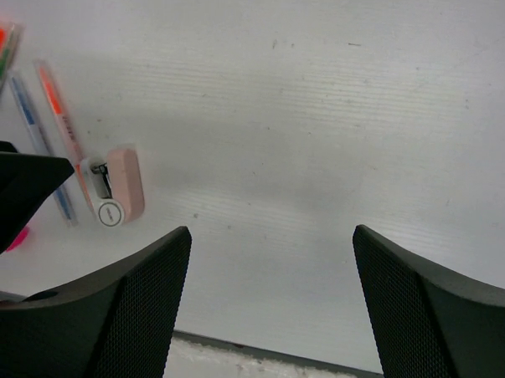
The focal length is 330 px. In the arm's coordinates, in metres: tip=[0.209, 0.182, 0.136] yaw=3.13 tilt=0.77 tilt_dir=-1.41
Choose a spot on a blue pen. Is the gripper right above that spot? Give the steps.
Blue pen: at (23, 99)
Where the gripper would land: (298, 191)
Gap right in the image: about -0.251 m
Gap up in the image: about 0.080 m
Image right, in the arm's axes = (cos(yaw), sin(yaw)) = (cos(3.13), sin(3.13)) = (-1.000, 0.012)
Image up, in the arm's axes = (-sin(yaw), cos(yaw)) = (-0.012, -1.000)
Move = gap right * image right + gap up * image up = -0.251 * (-1.000, 0.012) + 0.080 * (-0.012, -1.000) = (0.250, -0.083) m
New position = tip + move = (0.209, 0.182) + (0.250, -0.083) = (0.459, 0.099) m
Length of the move = sqrt(0.250^2 + (-0.083)^2) = 0.263 m
Lined up (within 0.02 m)? 0.263 >= 0.02, so no
